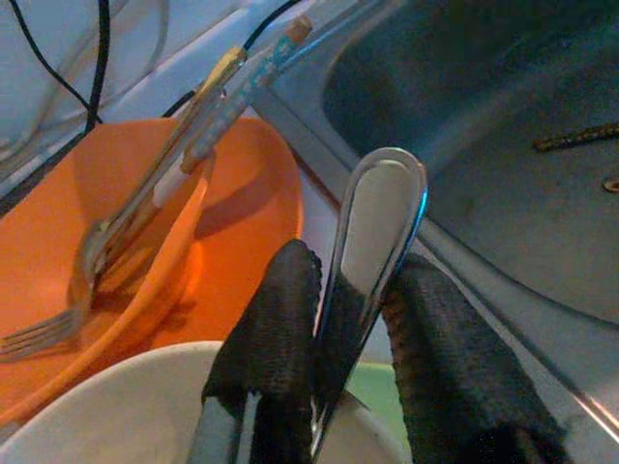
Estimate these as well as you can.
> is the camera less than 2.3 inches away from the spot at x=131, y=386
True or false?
False
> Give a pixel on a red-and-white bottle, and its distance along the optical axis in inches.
This photo doesn't show any red-and-white bottle.
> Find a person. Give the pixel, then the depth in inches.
I don't see any person in this image.
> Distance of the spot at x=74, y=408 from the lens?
About 4.9 inches.
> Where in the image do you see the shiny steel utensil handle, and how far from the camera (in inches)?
x=373, y=237, 3.5 inches
